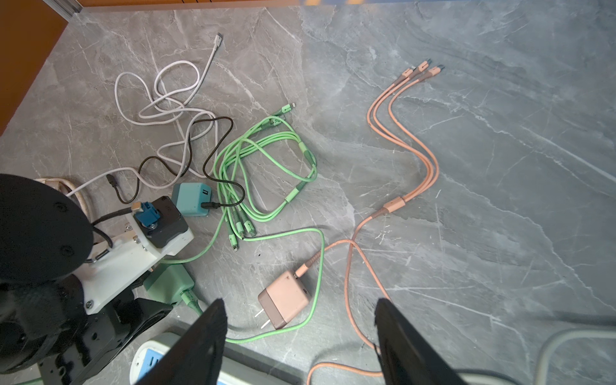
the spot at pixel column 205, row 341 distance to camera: 74 millimetres
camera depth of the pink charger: 233 millimetres
